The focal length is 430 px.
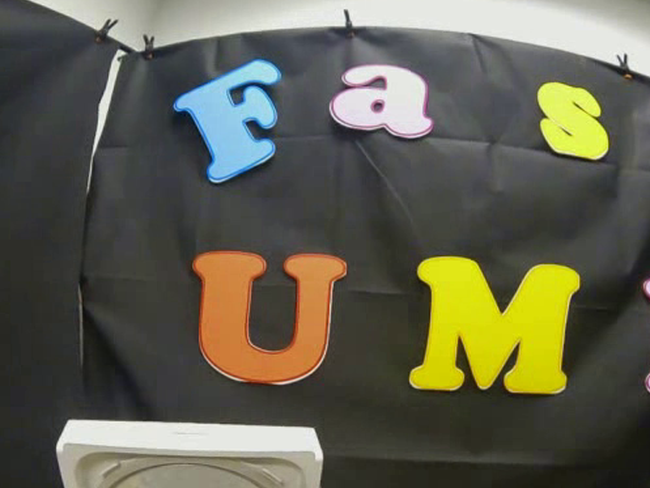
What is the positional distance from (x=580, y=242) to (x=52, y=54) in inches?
49.15

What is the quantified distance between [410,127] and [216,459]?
79.9 cm

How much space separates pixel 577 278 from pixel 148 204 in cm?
92.9

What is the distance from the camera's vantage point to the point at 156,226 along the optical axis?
86.1 cm

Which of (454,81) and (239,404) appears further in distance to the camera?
(454,81)

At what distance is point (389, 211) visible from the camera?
2.737ft

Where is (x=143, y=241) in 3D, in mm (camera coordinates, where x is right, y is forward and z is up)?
(-390, 850, 20)

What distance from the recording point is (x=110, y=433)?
25.9 centimetres

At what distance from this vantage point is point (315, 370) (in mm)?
771

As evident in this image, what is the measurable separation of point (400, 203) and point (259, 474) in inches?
25.92

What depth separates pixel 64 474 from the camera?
237 mm

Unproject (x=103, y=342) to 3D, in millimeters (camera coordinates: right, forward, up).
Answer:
(-479, 790, -223)

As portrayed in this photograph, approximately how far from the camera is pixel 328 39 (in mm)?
924

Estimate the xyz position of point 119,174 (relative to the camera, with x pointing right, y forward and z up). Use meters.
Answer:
(-0.467, 0.887, 0.207)

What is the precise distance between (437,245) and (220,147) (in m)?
0.518

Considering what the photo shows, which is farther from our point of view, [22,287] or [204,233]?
[204,233]

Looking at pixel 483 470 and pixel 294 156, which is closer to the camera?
pixel 483 470

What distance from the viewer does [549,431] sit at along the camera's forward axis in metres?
0.671

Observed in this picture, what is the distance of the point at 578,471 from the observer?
2.066ft

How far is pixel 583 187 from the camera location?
30.65 inches

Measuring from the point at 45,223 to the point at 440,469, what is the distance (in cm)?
97.6
